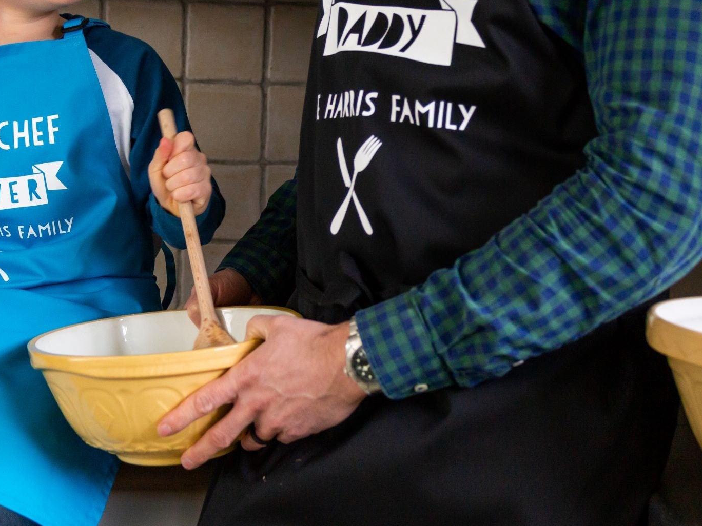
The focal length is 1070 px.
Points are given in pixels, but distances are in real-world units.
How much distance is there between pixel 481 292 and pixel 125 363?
0.26 meters

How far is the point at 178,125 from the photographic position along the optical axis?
1.15 m

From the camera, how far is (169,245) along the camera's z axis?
1.43 metres

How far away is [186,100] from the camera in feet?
5.03

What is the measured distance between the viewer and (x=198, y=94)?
1.52m

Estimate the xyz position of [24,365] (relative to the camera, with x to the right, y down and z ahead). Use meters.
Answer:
(-0.30, 0.09, 1.01)

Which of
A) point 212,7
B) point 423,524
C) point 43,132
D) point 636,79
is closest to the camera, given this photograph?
point 636,79

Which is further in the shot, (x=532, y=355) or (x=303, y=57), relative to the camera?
(x=303, y=57)

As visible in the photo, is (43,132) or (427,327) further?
(43,132)

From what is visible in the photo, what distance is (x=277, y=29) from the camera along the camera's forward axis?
1.51 meters

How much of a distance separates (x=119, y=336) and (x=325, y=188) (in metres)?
0.24

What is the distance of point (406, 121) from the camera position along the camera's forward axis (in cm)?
81

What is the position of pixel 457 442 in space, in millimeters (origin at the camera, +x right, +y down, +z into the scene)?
(79, 133, 793)

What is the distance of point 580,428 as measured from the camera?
0.81 metres

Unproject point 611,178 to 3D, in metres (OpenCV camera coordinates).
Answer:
(0.17, -0.05, 0.68)

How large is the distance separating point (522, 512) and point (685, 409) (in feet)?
0.47

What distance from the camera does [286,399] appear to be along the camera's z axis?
0.79 meters

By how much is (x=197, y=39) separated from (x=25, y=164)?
492 millimetres

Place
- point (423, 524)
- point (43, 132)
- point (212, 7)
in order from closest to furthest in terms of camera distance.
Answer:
point (423, 524) < point (43, 132) < point (212, 7)

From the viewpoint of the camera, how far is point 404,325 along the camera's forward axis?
750 millimetres

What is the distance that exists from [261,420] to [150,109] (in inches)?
17.8

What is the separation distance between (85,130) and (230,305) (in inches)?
9.3
